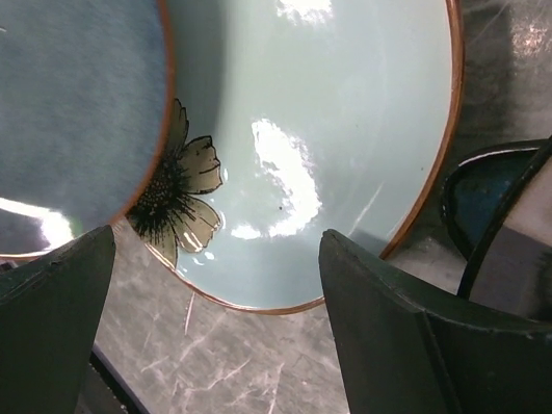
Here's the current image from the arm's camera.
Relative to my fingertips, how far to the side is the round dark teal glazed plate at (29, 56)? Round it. left: 4 in
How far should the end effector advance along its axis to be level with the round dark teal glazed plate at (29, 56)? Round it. 4 in
